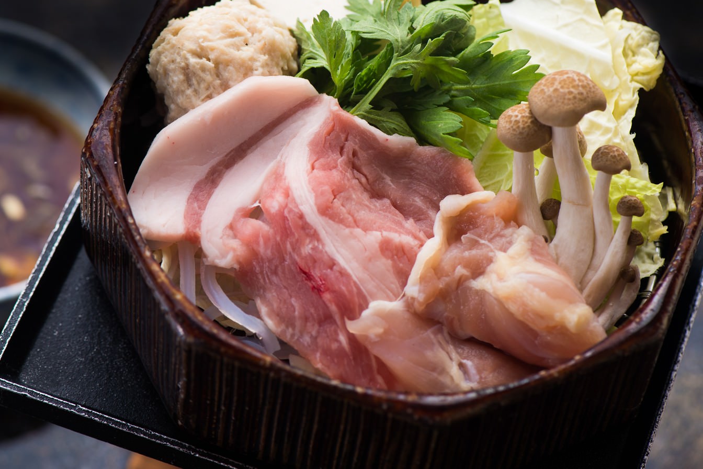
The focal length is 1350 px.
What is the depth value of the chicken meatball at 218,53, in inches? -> 17 in
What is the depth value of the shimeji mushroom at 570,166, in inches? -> 16 in
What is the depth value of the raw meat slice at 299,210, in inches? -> 16 in
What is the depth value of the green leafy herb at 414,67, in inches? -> 17 in
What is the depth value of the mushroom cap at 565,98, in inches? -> 15 in
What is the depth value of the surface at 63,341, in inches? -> 18 in
